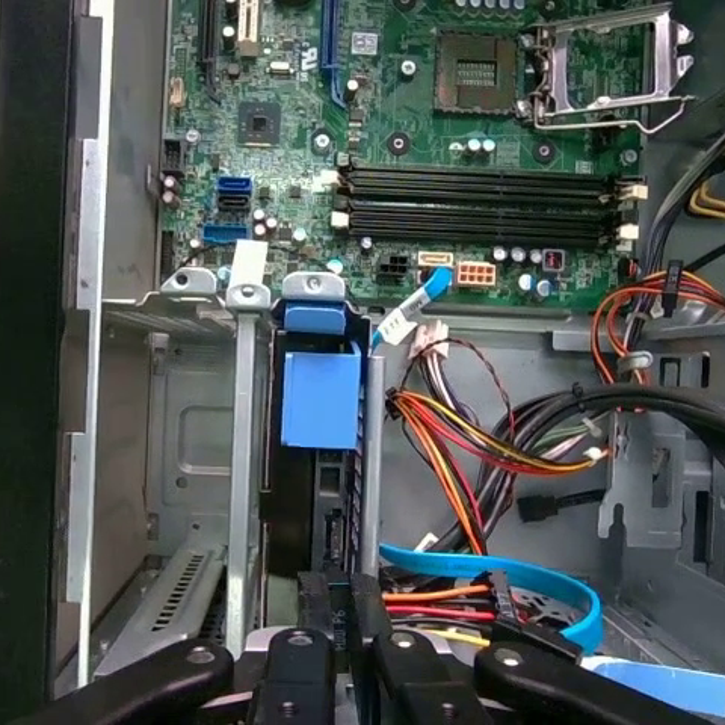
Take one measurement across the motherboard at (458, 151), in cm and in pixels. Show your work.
Real size ~ 24.4 cm
Edges: (164, 147), (640, 155)
Size in pixels = sqrt((640 - 164)**2 + (155 - 147)**2) = 476 px
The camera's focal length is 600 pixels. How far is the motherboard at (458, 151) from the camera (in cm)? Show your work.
Depth = focal length * real size / size in pixels = 600 * 24.4 / 476 = 30.8 cm
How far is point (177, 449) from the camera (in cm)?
32.1
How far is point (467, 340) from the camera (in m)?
0.317
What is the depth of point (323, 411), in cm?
16.5
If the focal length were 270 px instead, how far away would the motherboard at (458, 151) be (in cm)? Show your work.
Depth = focal length * real size / size in pixels = 270 * 24.4 / 476 = 13.8 cm
